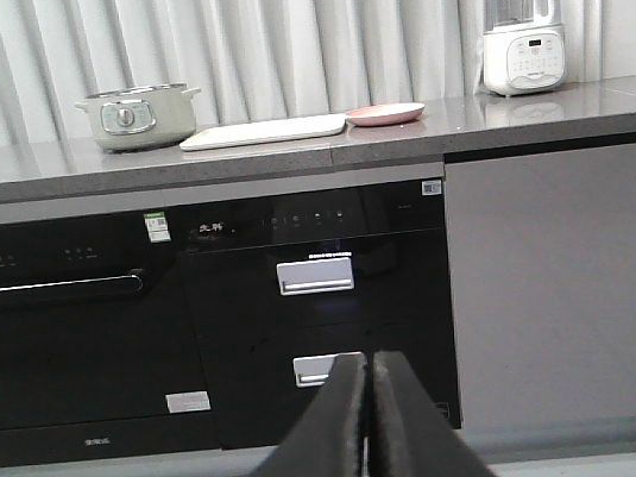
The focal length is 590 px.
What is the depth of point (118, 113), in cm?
136.1
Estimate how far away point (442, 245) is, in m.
1.276
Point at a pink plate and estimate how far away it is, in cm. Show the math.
Pixel: (383, 115)
Endpoints: (348, 118), (422, 110)
Size in pixels = √((422 - 348)² + (118 - 110)²) = 74 px
Actual size ≈ 17.5 cm
Distance from the camera = focal length · actual size / size in pixels = 590 · 17.5 / 74 = 139.5 cm
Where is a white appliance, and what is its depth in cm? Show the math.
Pixel: (526, 62)
Endpoints: (484, 39), (562, 39)
Size in pixels = 562 - 484 = 78 px
Actual size ≈ 20.3 cm
Distance from the camera = focal length · actual size / size in pixels = 590 · 20.3 / 78 = 153.6 cm
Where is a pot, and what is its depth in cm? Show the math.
Pixel: (137, 118)
Endpoints: (136, 87), (143, 147)
Size in pixels = √((143 - 136)² + (147 - 87)²) = 60 px
Actual size ≈ 14.7 cm
Distance from the camera = focal length · actual size / size in pixels = 590 · 14.7 / 60 = 144.6 cm
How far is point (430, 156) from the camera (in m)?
1.204
